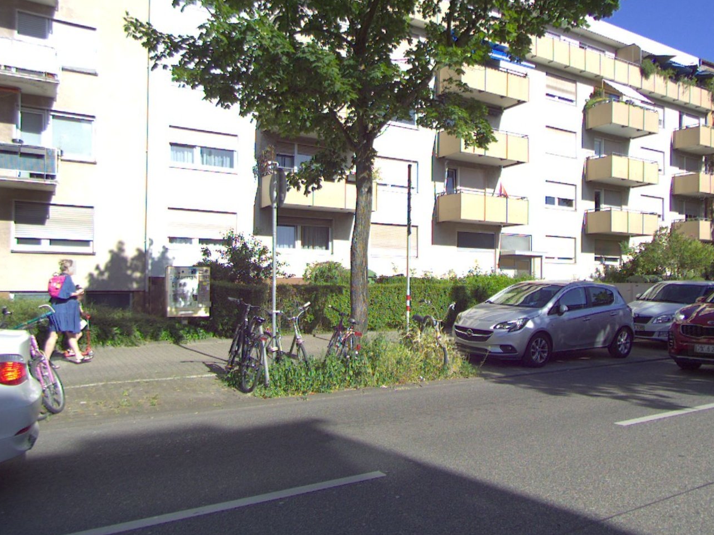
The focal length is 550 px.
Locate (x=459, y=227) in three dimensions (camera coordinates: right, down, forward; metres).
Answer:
(4.68, -1.79, 25.65)

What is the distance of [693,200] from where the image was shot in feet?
120

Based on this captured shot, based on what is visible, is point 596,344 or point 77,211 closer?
point 596,344

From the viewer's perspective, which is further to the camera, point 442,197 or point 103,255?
point 442,197

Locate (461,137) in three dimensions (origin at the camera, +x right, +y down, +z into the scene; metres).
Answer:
(1.74, -2.10, 9.31)

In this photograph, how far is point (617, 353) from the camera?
10.9 m

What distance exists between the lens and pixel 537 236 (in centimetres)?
2823

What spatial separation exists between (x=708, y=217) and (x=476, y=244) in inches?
696

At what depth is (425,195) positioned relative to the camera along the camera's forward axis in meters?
24.3

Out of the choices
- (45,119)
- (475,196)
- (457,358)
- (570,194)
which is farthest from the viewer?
(570,194)

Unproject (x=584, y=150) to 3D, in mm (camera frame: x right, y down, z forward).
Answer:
(12257, -6129, 30362)

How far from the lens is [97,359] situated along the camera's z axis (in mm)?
8568

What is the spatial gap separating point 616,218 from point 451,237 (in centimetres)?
1006

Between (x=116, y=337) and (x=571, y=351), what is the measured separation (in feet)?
29.3

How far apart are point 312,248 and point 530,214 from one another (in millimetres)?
12482

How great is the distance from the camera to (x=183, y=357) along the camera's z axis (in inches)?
350

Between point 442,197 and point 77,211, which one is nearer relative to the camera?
point 77,211

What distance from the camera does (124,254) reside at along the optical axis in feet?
57.5

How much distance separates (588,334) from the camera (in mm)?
10636

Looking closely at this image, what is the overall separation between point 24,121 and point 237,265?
8056mm

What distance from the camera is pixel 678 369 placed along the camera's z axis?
9042 millimetres

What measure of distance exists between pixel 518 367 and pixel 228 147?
14224 mm

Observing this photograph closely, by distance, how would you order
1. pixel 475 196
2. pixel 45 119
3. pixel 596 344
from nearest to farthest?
pixel 596 344
pixel 45 119
pixel 475 196
